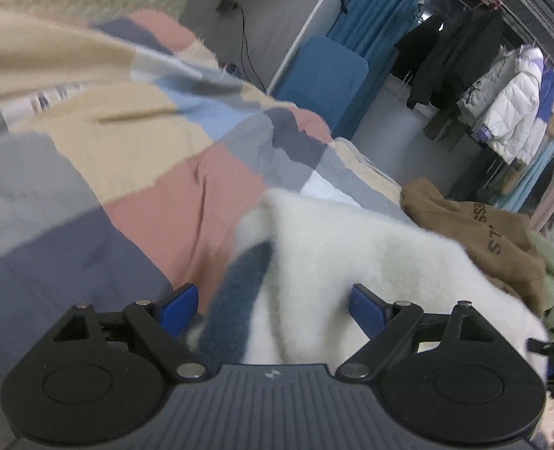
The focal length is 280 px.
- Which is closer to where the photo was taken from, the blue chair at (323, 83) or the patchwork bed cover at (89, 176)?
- I'd say the patchwork bed cover.
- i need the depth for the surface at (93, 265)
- That's 173 millimeters.
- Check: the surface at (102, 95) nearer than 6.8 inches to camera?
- no
